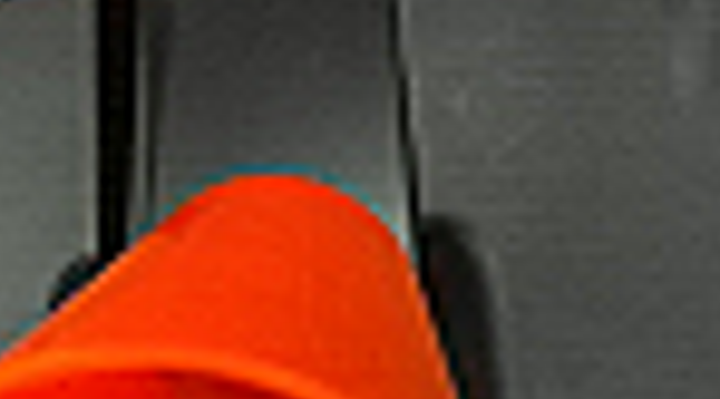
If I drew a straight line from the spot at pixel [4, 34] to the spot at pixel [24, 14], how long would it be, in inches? It's about 0.7 inches.
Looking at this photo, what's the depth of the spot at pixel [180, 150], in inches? 20.2 inches from the camera.
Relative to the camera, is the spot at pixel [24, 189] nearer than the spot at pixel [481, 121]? No.
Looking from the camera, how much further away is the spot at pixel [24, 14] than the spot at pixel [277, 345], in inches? 16.9 inches more distance.
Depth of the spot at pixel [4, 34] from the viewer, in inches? About 21.2 inches.
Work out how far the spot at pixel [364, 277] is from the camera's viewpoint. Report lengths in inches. Somewhere near 6.3 inches.
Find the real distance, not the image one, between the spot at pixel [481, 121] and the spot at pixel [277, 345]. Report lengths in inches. Best guess: 14.1 inches.
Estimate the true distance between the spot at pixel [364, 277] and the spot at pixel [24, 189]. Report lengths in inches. Around 16.4 inches.
